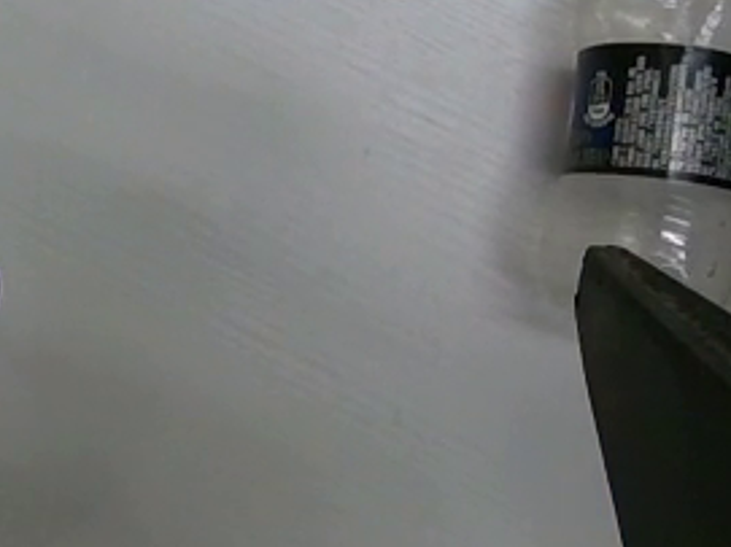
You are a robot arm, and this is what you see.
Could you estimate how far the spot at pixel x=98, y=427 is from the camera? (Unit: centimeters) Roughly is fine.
Close to 37 cm.
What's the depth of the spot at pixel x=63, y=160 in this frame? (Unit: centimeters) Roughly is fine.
Approximately 35 cm.
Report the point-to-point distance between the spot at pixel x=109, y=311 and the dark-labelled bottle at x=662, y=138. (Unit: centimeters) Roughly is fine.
approx 19 cm
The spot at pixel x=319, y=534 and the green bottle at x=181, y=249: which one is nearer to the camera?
This image doesn't seem to have a green bottle in it.
